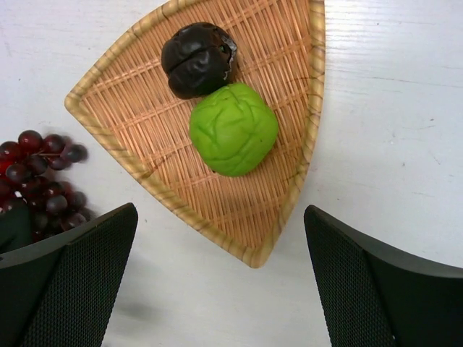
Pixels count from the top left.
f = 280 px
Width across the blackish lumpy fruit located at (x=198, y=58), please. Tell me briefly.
Something like 2.3 inches.
